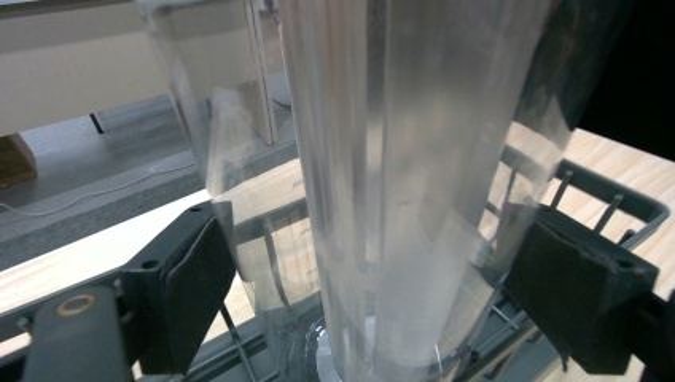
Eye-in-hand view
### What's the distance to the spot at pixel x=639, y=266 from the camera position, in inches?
2.5 inches, roughly.

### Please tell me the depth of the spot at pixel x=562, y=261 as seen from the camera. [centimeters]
Looks like 7.3 centimeters.

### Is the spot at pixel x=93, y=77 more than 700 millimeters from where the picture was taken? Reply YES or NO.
YES.

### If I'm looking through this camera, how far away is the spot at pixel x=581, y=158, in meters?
About 0.342 meters.

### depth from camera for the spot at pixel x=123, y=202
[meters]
Depth: 1.383 meters.

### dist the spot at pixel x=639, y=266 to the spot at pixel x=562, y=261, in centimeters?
Looks like 1.3 centimeters.

